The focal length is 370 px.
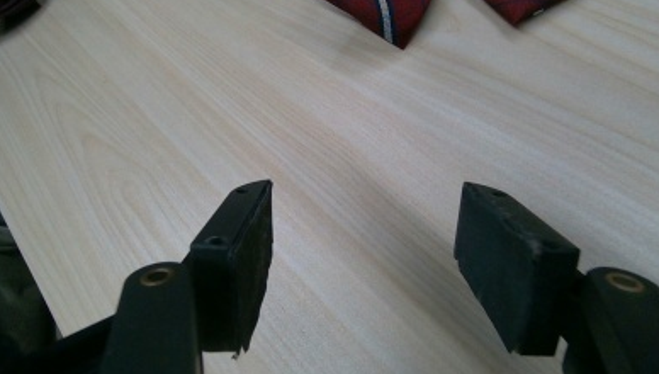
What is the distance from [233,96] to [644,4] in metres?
0.188

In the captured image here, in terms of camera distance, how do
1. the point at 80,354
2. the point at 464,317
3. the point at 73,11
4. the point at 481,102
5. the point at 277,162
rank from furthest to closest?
the point at 73,11, the point at 277,162, the point at 481,102, the point at 464,317, the point at 80,354

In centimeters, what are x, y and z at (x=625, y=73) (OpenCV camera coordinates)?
(11.5, -4.4, 14.2)

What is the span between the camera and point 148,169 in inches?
7.89

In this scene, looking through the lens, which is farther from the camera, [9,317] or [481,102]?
[9,317]

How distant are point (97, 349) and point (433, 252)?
0.115 m

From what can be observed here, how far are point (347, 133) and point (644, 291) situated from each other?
0.409 feet

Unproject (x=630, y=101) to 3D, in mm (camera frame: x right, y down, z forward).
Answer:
(114, -33, 139)

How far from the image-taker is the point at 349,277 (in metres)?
0.152

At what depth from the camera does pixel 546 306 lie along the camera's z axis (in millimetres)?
71

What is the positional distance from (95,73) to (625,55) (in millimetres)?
287

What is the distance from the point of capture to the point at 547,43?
0.155 m

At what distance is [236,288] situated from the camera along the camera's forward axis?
70 millimetres

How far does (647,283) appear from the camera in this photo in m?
0.065

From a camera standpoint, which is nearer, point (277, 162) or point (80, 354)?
point (80, 354)

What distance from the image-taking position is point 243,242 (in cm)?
7.5

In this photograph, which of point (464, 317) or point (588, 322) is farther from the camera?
point (464, 317)

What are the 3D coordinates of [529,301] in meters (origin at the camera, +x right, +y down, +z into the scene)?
(0.038, 0.022, 0.071)

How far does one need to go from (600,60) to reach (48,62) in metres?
0.331

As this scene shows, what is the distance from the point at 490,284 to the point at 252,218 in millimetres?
56

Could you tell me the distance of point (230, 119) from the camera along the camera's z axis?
0.636 feet

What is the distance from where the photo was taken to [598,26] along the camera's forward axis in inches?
5.91

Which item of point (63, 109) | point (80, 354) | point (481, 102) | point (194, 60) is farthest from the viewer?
point (63, 109)
